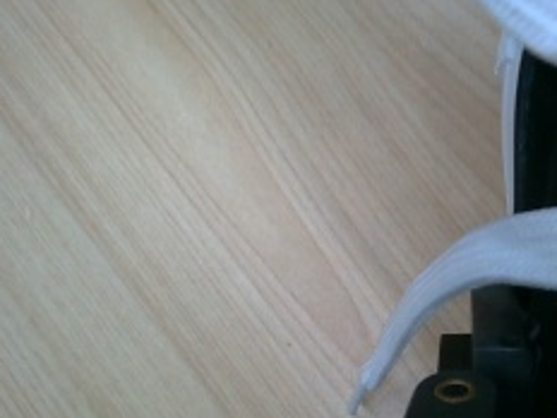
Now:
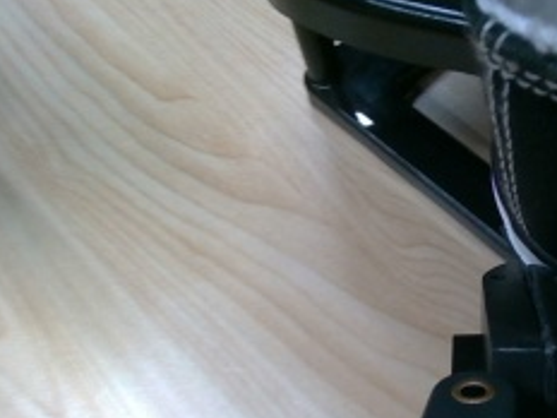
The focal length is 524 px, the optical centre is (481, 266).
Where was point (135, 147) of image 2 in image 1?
out of view
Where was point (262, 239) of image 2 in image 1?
out of view
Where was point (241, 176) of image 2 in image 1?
out of view
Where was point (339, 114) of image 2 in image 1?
out of view
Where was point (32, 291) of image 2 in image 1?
out of view
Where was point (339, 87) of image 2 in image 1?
out of view
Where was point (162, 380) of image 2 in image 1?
out of view
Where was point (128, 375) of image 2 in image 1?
out of view
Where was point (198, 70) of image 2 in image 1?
out of view
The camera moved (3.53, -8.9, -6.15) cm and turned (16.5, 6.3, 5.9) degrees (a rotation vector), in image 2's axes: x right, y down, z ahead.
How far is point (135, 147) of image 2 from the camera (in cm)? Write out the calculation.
In image 1: out of view, so can't triangulate
Depth by eye ≈ 26.1 cm
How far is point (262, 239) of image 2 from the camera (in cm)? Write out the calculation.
In image 1: out of view, so can't triangulate
Depth by eye ≈ 24.4 cm
